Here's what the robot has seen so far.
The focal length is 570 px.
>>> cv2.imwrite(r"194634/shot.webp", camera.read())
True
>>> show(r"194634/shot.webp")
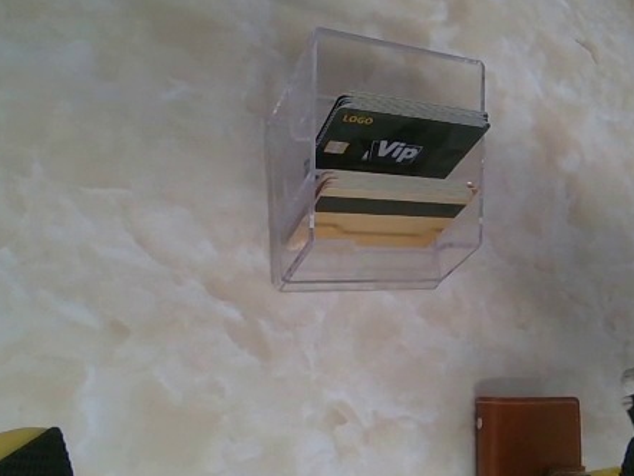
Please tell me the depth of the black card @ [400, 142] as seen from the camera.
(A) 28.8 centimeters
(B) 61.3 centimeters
A
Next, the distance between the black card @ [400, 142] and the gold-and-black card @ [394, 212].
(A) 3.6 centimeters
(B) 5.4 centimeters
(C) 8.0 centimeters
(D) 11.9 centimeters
A
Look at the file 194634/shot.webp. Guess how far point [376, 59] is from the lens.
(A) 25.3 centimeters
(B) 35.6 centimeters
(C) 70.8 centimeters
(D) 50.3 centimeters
B
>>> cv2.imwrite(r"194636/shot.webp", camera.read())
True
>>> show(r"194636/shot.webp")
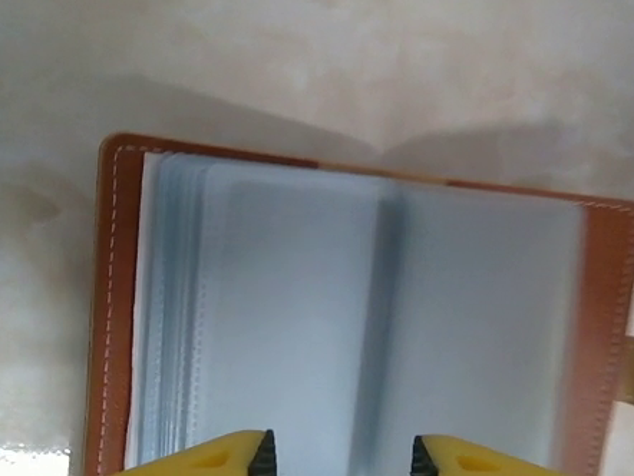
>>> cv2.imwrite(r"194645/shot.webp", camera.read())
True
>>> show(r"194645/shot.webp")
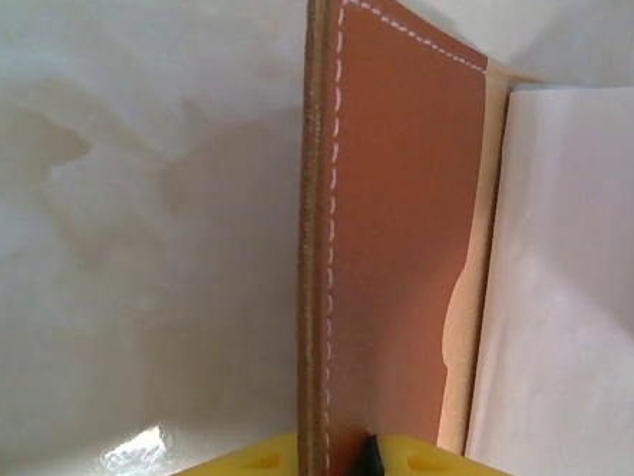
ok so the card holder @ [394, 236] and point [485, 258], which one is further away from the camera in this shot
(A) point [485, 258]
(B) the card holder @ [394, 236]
A
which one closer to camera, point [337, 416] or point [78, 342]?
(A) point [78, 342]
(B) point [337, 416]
B
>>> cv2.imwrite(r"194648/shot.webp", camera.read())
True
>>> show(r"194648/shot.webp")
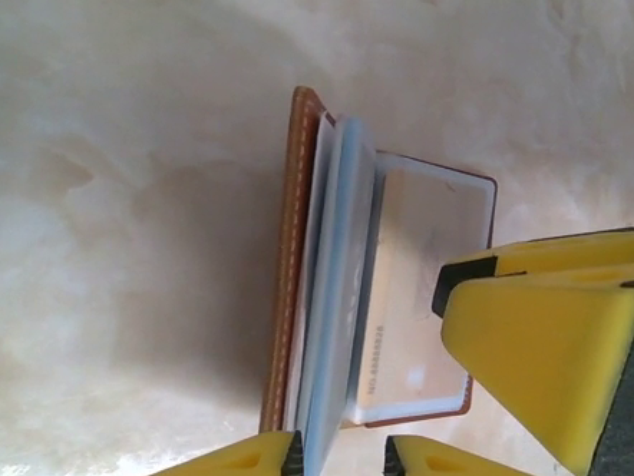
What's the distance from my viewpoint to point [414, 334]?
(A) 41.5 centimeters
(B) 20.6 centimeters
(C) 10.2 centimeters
B
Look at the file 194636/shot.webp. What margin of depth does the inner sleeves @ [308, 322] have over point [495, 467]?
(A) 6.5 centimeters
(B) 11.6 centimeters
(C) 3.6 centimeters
A
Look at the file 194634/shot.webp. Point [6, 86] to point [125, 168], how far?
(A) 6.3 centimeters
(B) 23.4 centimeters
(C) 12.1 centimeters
A
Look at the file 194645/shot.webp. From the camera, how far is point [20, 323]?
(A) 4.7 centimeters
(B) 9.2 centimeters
B
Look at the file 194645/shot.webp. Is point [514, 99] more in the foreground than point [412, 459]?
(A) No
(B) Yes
A
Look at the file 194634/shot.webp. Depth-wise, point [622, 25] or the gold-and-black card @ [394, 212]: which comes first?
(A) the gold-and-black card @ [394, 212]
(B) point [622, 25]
A
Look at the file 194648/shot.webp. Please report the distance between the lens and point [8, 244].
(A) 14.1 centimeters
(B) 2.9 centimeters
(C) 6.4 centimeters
A
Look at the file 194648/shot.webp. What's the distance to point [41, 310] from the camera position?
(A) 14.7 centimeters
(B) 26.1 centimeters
A
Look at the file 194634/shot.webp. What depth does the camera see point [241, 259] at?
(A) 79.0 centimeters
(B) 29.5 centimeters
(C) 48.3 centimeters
B
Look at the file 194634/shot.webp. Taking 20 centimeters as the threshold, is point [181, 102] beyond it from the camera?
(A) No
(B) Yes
B
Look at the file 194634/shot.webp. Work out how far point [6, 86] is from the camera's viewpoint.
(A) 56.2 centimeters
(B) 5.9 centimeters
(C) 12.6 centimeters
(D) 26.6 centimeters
D
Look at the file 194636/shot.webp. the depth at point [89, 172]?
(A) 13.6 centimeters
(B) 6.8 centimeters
A
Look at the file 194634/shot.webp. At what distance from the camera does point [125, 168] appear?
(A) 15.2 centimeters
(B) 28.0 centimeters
B
